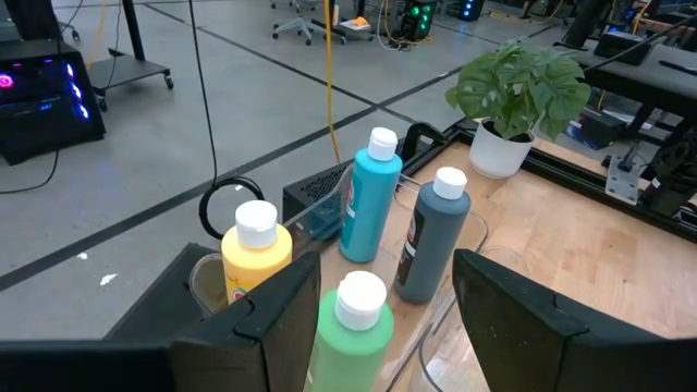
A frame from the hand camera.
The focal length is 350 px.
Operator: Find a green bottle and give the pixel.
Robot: (354, 327)
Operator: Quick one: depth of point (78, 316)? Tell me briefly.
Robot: The depth at point (78, 316) is 120.5 cm.
